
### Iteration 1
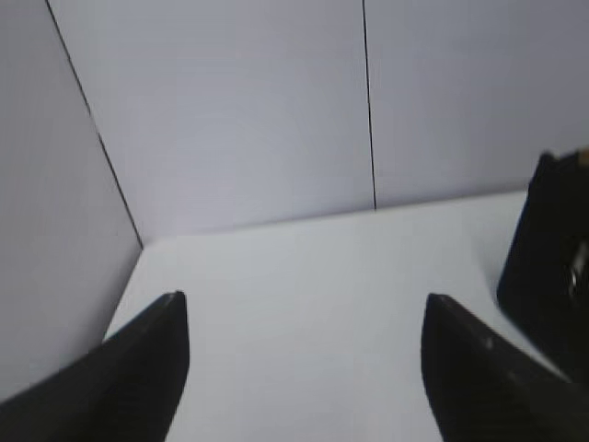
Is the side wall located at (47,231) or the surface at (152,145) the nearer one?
The side wall located at (47,231).
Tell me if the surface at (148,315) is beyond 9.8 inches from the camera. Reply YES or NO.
NO.
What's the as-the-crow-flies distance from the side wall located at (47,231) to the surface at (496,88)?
Approx. 23.9 inches.

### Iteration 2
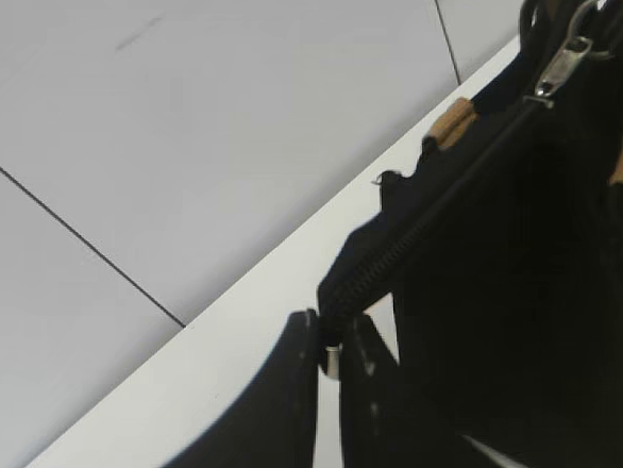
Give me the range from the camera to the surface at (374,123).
Approx. 21.0 inches.
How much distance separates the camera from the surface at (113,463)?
Approx. 16.7 inches.
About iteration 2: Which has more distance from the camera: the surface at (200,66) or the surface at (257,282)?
The surface at (257,282).
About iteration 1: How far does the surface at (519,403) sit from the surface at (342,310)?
Approx. 19.7 inches.

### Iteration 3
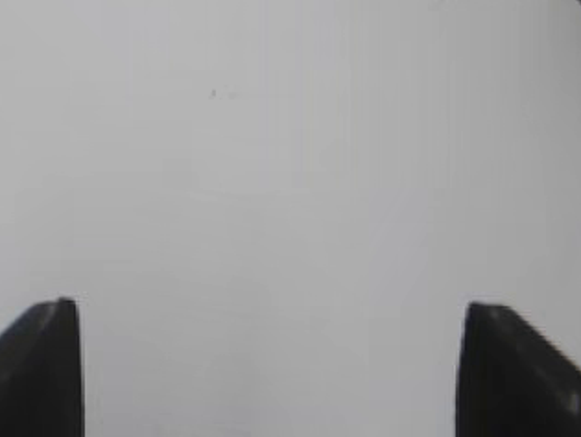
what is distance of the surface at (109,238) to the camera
Approx. 16.6 inches.
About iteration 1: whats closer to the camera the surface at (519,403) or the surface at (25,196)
The surface at (519,403).
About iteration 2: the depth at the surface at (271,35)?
Approx. 16.7 inches.
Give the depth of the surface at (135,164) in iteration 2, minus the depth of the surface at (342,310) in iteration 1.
-6.1 inches.
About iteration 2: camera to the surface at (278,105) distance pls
Approx. 18.0 inches.
